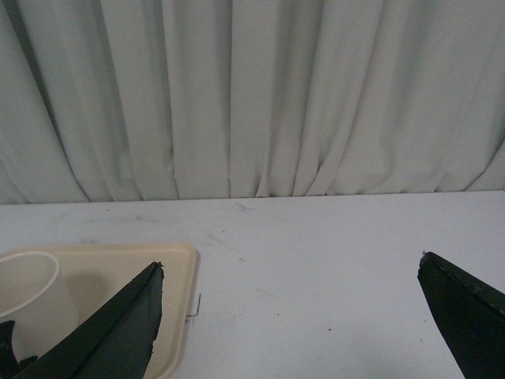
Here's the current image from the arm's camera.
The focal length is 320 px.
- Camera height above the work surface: 33.5 centimetres
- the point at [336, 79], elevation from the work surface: 23.6 centimetres
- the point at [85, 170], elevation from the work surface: 7.8 centimetres
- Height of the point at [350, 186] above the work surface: 2.4 centimetres
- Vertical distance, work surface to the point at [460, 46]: 28.2 centimetres
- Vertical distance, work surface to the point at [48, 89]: 22.4 centimetres
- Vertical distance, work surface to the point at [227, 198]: 0.0 centimetres
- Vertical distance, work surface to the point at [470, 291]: 27.5 centimetres
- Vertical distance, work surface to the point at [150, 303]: 26.4 centimetres
